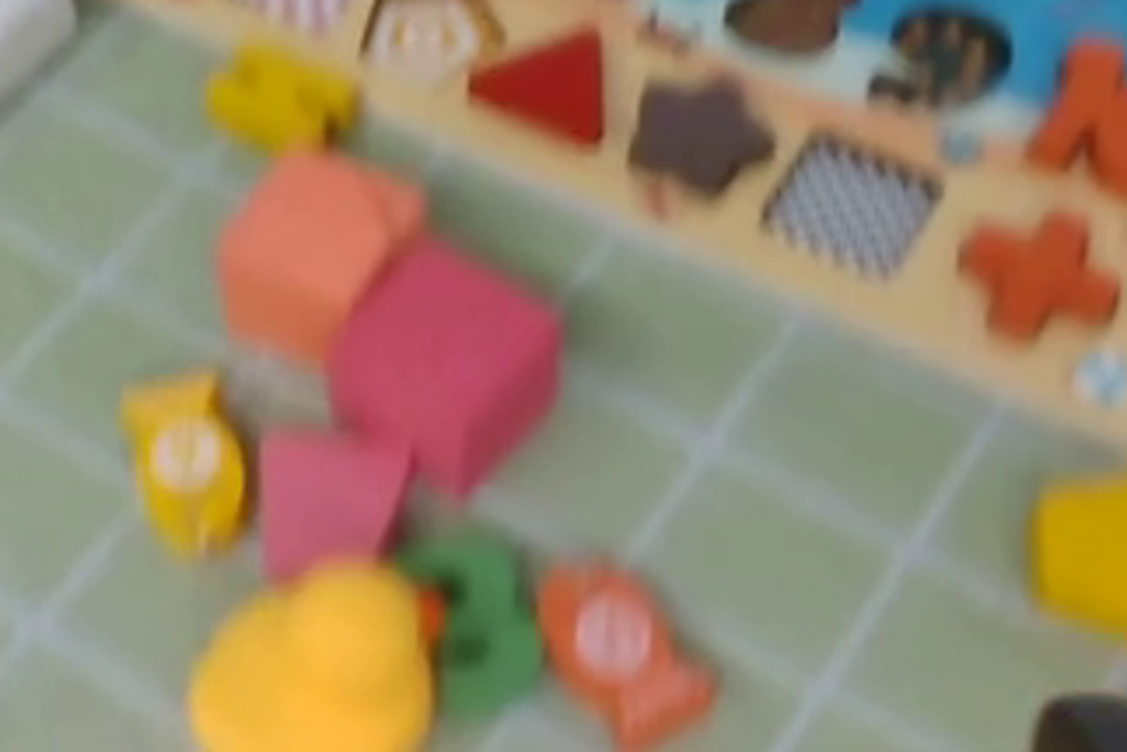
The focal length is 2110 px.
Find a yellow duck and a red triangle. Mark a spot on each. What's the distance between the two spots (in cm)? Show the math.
Yellow duck: at (313, 687), depth ≈ 41.1 cm
Red triangle: at (544, 85), depth ≈ 50.6 cm
Difference in the image plane ≈ 13.7 cm
Depth difference = 50.6 − 41.1 = 9.5 cm
Distance = √(difference in the image plane² + depth difference²) = √(13.7² + 9.5²) = 16.7 cm
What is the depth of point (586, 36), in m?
0.513
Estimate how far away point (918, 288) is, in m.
0.472
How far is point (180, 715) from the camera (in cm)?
43.0
